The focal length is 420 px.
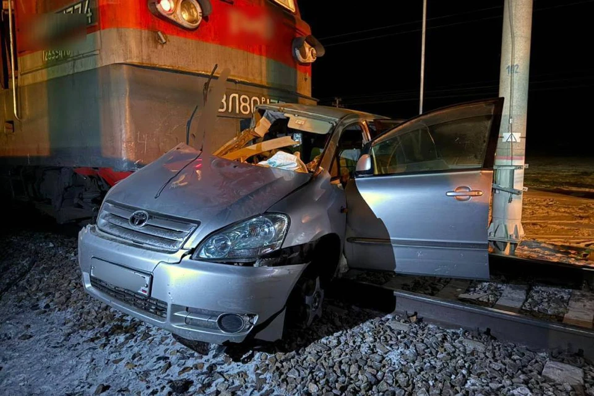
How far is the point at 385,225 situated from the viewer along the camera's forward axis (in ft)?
11.3

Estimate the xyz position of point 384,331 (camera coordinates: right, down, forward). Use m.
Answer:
(0.65, 1.00, 3.10)

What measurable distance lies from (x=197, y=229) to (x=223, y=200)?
0.27m

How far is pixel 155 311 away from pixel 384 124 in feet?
10.4

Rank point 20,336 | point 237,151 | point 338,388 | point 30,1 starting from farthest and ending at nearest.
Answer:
point 30,1 > point 237,151 > point 20,336 > point 338,388

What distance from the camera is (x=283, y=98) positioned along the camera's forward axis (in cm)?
568

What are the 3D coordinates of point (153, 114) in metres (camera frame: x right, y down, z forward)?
(-1.43, -0.83, 4.15)

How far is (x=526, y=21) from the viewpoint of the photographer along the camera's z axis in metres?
4.95

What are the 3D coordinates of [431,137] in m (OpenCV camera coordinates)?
(1.20, -0.54, 3.70)

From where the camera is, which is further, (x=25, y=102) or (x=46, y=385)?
(x=25, y=102)

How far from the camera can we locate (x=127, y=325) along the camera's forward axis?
3.20 m

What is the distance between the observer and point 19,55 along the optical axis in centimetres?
520

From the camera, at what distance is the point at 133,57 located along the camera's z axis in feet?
13.1

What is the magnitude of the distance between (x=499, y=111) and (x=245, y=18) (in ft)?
10.4

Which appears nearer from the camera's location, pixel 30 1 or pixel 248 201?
pixel 248 201

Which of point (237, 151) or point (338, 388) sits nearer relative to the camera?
point (338, 388)

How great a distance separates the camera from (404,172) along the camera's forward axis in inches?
138

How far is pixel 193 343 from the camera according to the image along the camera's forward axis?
9.58 feet

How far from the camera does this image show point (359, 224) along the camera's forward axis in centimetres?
350

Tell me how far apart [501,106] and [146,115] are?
3.20 meters

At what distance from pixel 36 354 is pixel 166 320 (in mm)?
1138

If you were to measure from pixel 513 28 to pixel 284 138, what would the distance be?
10.7 ft

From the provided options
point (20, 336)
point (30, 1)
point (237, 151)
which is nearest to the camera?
point (20, 336)
